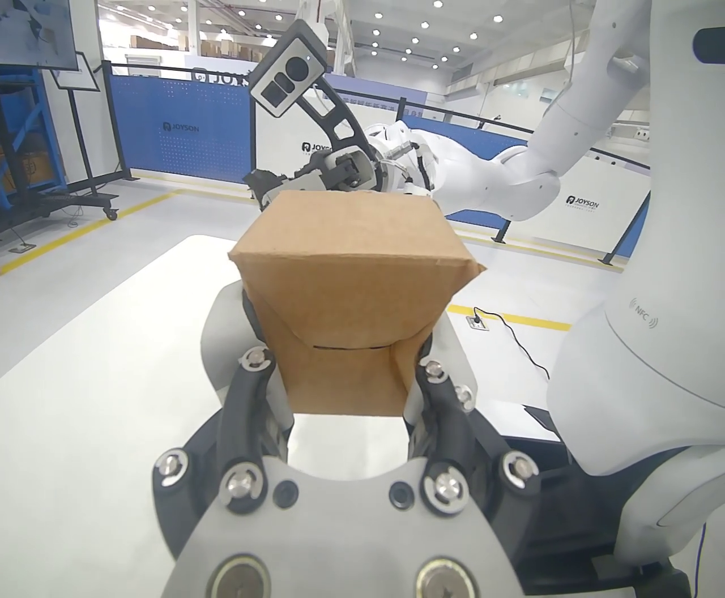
Q1. So how far away from us is the carton at (345,255) in this picture?
A1. 0.08 m.

Q2. Which is farther out, the surface at (397,419) or the surface at (520,292)?
A2. The surface at (520,292).

Q3. What's the camera's distance to the surface at (534,31)?
A3. 3.98 m.

Q4. Compared to the surface at (162,133), how much farther from the lens is the surface at (442,80)?
A4. 2.09 m.

Q5. Camera-to-surface at (487,286) range?
A5. 2.15 m.

Q6. How far is the surface at (162,133) away from the carton at (345,255)?
A6. 3.78 m.

Q7. Estimate how far from the lens the surface at (568,568) is.
A7. 0.49 m.

Q8. how far the surface at (442,80) from the surface at (568,568)
A8. 6.56 m.

